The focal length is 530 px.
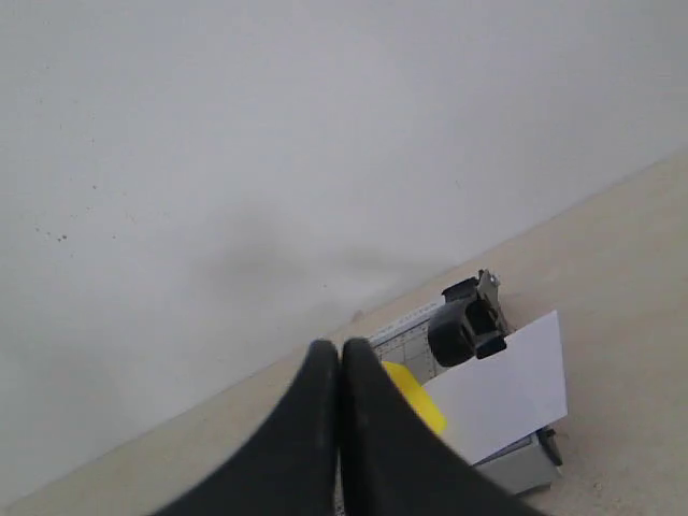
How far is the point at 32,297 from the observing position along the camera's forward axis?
791 mm

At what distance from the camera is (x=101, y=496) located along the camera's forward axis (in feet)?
2.540

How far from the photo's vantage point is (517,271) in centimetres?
60.9

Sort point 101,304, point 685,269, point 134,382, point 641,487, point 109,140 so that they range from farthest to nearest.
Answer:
point 134,382 > point 101,304 > point 109,140 > point 685,269 > point 641,487

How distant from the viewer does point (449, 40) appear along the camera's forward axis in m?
0.587

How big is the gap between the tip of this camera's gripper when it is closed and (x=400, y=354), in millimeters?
422

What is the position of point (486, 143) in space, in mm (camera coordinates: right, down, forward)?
(171, -110, 630)

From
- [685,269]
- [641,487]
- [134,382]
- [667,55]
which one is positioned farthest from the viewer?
[134,382]

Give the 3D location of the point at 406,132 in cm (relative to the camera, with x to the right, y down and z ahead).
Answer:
(7.7, -12.3, 63.4)

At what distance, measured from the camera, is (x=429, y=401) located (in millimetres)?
402

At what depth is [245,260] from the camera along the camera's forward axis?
73.0 centimetres

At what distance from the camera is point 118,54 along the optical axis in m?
0.630

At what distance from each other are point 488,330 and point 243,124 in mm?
436

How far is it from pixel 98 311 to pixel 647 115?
769mm

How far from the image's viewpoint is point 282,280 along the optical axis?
73.7cm

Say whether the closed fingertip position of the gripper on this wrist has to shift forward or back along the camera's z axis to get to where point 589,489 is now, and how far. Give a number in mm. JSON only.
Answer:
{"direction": "forward", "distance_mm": 218}

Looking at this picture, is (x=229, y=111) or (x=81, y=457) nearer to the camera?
(x=229, y=111)

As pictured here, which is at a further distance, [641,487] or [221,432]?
[221,432]

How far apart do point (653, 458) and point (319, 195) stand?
17.86 inches

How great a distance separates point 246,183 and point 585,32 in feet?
1.393

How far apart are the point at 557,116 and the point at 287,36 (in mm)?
320

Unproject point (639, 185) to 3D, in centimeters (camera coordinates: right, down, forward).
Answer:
(33.9, -5.8, 61.2)

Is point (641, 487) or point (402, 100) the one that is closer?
point (641, 487)

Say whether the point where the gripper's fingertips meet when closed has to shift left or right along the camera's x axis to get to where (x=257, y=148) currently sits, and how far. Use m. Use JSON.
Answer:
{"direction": "left", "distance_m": 0.105}

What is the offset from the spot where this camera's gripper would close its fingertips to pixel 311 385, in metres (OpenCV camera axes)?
(-0.005, -0.006, -0.027)

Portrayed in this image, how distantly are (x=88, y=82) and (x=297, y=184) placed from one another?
0.279 m

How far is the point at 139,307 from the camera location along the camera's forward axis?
0.780 m
